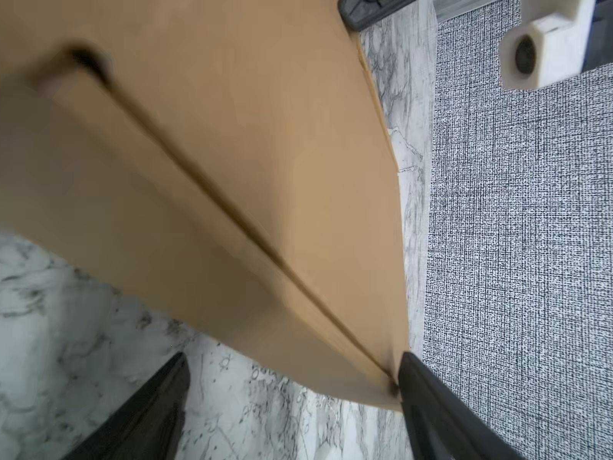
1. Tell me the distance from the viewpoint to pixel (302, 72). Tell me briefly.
The z-distance from the camera to pixel (302, 72) is 85 mm.
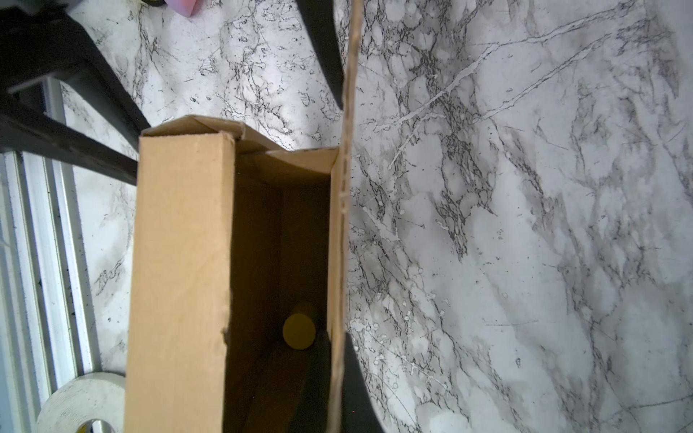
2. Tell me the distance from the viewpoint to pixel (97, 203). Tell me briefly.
The z-distance from the camera to pixel (97, 203) is 253 mm.
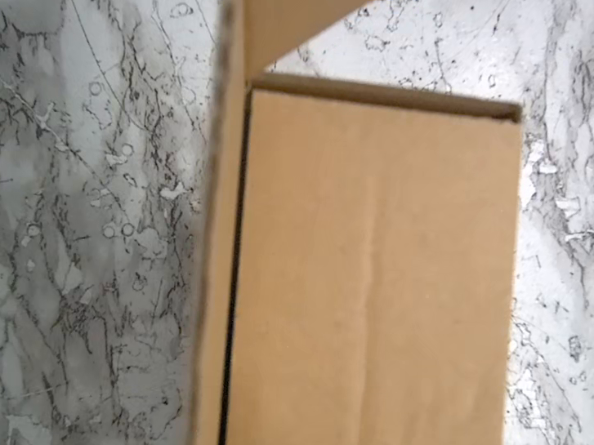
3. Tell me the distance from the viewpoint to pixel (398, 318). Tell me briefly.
The z-distance from the camera to pixel (398, 318) is 93 mm.
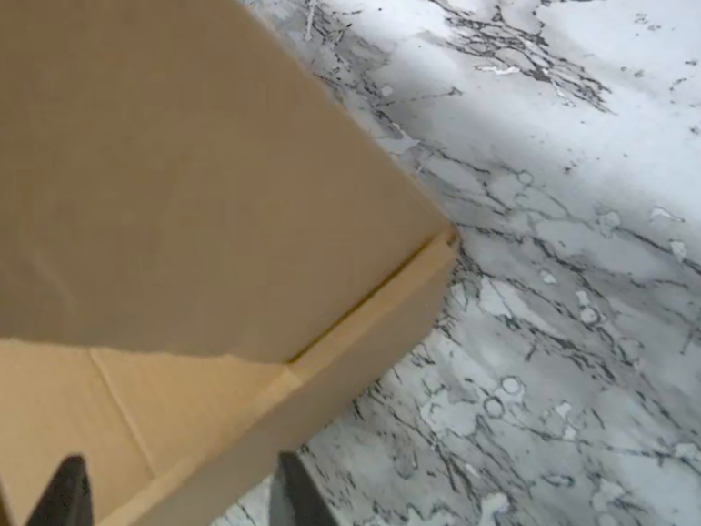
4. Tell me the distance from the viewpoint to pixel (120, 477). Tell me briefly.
The z-distance from the camera to pixel (120, 477) is 182 mm.
